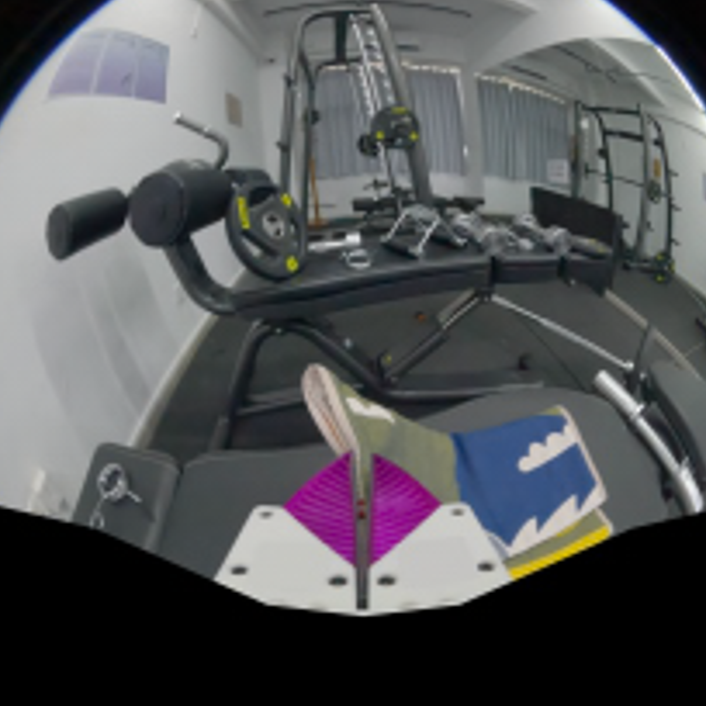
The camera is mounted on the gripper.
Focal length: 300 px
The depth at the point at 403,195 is 1.96 m.
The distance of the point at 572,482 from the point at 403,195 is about 2.14 m.
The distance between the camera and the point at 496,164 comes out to 3.68 m.
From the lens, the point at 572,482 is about 0.25 m away.
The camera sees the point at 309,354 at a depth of 1.50 m.
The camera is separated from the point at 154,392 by 1.16 m.
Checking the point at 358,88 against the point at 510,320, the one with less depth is the point at 510,320.
